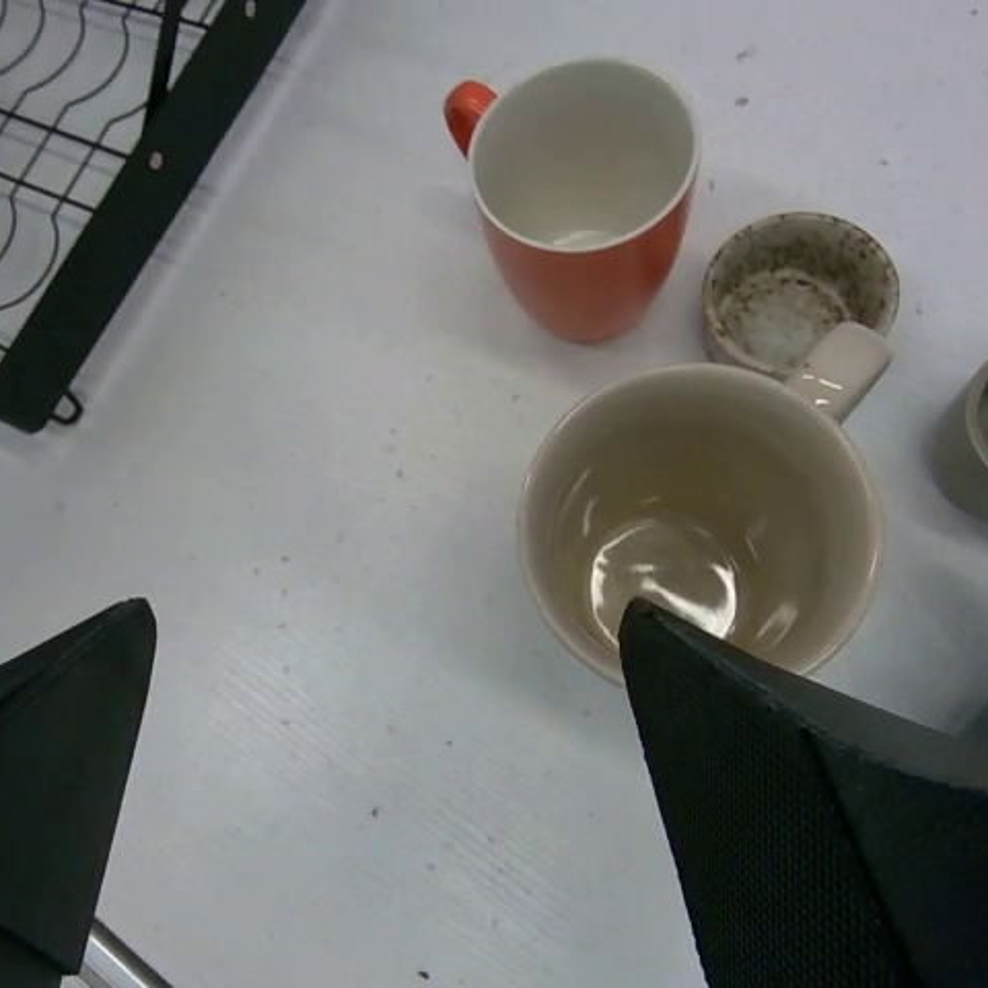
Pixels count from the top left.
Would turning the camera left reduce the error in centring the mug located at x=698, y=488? no
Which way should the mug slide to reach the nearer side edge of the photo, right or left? right
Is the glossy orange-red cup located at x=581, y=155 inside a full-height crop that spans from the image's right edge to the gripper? yes
